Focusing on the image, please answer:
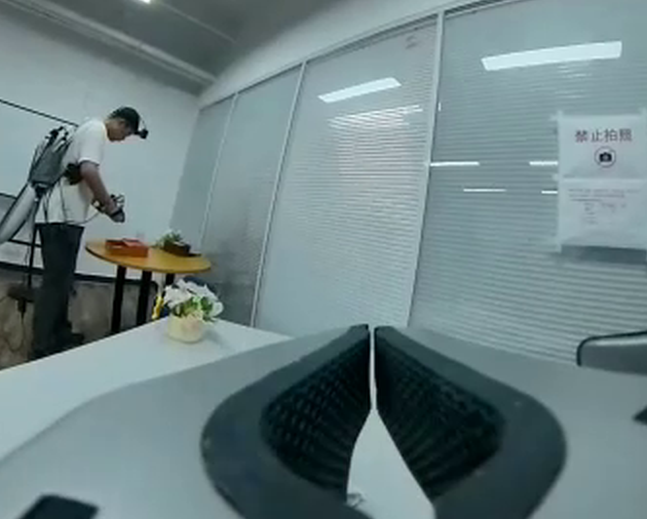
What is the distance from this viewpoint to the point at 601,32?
601mm

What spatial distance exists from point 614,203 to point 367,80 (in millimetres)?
1413

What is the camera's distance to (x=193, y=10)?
3035mm

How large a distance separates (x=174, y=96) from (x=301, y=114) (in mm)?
2828

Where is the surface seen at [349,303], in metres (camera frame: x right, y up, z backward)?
(0.133, -0.230, -1.566)

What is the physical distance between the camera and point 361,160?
1.513m

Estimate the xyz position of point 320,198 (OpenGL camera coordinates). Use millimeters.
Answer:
(-22, 363, -1745)

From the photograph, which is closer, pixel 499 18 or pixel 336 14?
pixel 499 18

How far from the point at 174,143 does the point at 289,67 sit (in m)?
2.424

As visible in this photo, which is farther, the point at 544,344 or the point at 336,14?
the point at 336,14

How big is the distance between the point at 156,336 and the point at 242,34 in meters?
3.693

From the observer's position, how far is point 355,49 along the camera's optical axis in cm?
157.2

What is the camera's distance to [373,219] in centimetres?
145.6

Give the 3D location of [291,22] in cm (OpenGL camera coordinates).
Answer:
(-38.5, 216.6, -218.2)

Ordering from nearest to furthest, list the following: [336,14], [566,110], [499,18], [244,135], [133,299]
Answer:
[566,110], [499,18], [336,14], [244,135], [133,299]

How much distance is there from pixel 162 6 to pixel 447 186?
3395mm

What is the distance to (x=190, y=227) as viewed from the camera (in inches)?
133.03

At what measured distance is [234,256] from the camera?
2.516m

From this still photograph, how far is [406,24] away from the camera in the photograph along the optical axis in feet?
4.178

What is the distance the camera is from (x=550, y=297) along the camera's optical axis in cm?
88.3

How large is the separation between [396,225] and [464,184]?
1.239 ft

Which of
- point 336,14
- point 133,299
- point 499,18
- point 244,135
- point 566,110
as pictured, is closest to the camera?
point 566,110

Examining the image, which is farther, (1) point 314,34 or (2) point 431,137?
(1) point 314,34
